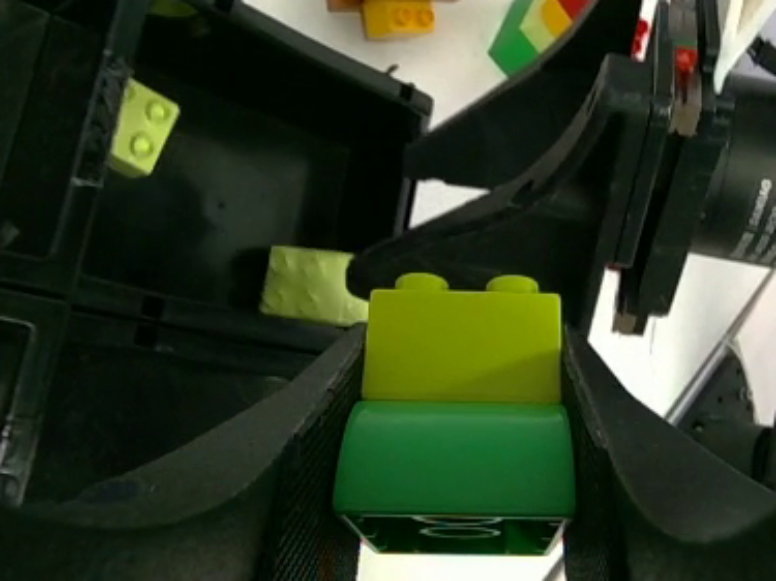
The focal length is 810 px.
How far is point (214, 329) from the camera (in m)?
0.28
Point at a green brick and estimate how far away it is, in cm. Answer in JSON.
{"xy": [439, 474], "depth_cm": 10.6}
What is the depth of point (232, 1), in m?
0.29
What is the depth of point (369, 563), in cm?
42.7
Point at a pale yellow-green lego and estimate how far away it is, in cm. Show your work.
Location: (443, 344)
Endpoints: (366, 336), (560, 341)
Size in pixels = √((560 - 366)² + (341 - 336)²) = 194 px
Physical size ≈ 3.1 cm
Distance = focal length × physical size / size in pixels = 810 × 3.1 / 194 = 12.9 cm
